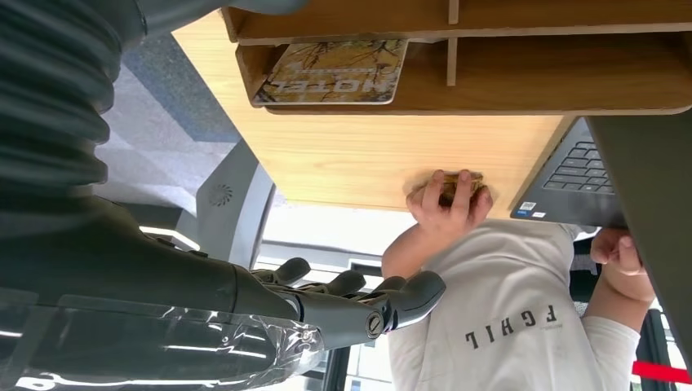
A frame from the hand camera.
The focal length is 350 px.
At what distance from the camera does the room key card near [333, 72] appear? 0.142 metres
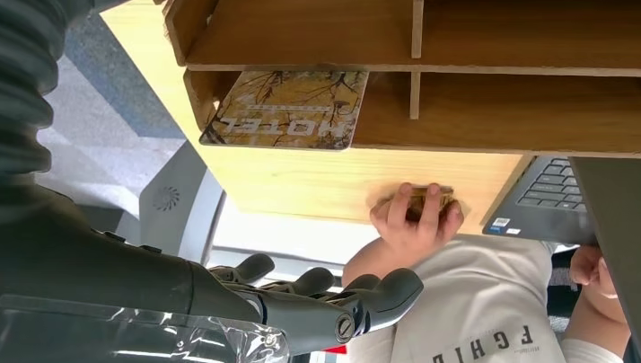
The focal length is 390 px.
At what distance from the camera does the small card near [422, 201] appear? 0.526 metres
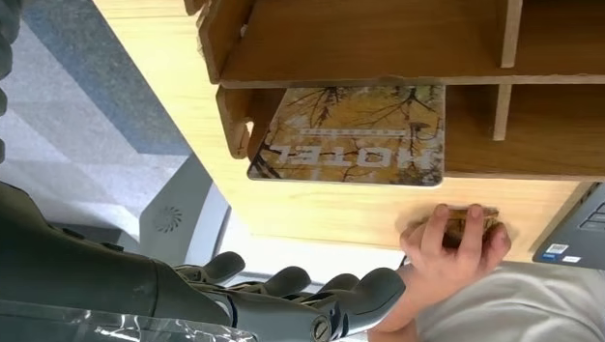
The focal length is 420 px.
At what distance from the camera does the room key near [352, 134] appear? 0.130 metres
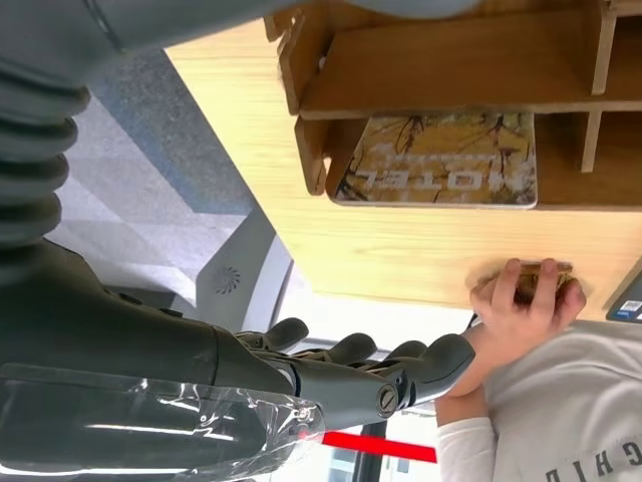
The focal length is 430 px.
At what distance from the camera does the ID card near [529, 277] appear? 0.475 metres
